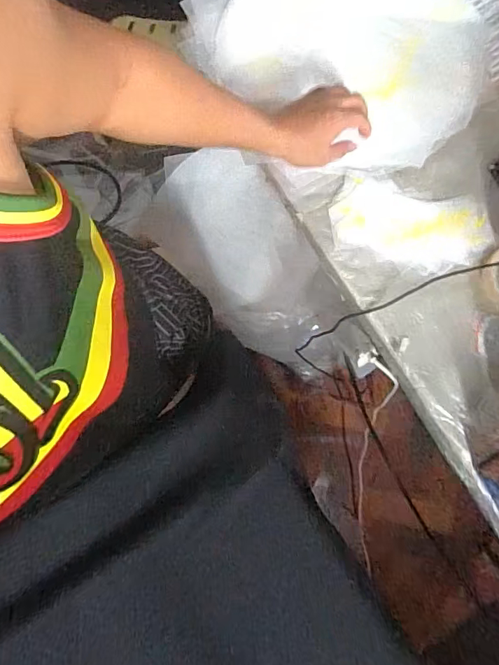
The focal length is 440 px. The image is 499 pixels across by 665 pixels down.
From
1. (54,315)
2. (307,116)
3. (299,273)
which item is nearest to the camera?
(54,315)

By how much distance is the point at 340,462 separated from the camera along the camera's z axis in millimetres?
1358

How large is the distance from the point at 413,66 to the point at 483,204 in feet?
0.74

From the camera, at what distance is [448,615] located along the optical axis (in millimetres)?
1266

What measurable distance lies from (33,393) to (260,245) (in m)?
0.76

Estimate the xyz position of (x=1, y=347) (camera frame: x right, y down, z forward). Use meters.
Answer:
(-0.096, 0.004, 0.176)

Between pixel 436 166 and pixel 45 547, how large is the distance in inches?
24.70

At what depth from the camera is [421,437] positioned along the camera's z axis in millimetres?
1263

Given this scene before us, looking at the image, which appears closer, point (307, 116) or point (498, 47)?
point (307, 116)

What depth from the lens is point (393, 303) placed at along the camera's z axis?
570 millimetres

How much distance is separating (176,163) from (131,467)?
0.58 meters

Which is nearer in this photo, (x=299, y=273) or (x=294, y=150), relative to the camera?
(x=294, y=150)

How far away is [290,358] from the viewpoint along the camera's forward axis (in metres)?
0.92

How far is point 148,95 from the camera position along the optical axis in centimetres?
32.6

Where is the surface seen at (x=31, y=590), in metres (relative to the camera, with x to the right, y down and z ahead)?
(-0.199, 0.225, 0.463)

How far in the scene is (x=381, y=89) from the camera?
58.0 centimetres

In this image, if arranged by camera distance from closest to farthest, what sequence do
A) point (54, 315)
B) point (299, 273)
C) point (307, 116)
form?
1. point (54, 315)
2. point (307, 116)
3. point (299, 273)

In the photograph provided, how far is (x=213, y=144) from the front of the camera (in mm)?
437

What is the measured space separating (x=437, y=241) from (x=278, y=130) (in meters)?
0.27

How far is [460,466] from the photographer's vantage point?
0.59 metres

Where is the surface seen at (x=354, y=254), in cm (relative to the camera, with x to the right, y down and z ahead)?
(13.9, -10.7, 57.9)

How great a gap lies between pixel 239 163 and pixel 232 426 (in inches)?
23.59

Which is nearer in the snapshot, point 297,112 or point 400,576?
point 297,112
